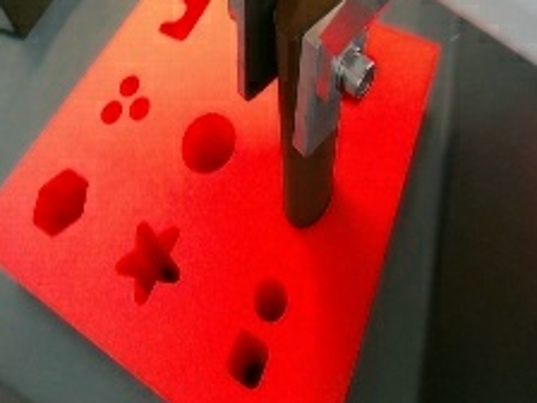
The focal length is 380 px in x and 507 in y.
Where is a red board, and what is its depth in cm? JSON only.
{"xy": [145, 214], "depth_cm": 22.2}
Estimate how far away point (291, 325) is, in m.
0.19
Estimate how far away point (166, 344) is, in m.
0.19
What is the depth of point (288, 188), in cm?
18.7
